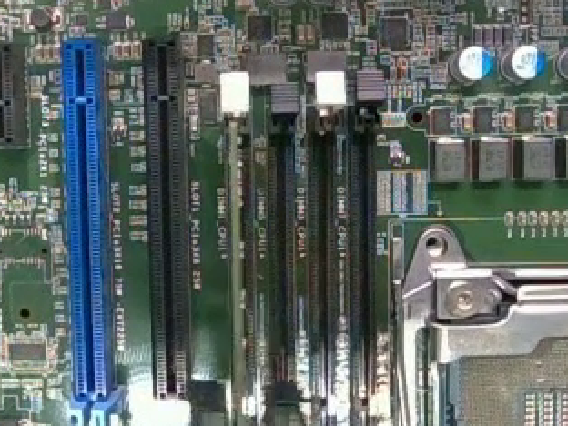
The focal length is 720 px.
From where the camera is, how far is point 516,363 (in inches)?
7.37

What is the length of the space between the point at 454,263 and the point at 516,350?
0.025 meters

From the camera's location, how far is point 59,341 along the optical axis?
0.187 metres

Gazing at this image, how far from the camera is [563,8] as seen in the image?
0.596 feet

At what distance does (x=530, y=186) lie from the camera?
0.610 ft

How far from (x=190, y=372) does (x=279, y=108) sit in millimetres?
74

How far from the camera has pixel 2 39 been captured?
0.584ft

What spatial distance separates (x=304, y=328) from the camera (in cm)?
18.6

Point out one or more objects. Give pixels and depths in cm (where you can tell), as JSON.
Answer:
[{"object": "processor socket", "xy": [554, 406], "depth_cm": 18.9}, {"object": "ram", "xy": [239, 286]}]

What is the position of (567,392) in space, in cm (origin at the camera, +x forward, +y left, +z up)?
(18.9, -7.1, -4.5)

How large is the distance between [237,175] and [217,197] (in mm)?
10

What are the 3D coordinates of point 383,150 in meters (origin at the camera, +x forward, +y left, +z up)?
(0.184, -0.025, 0.016)

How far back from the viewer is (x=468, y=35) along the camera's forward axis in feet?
0.597

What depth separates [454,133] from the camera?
184 millimetres
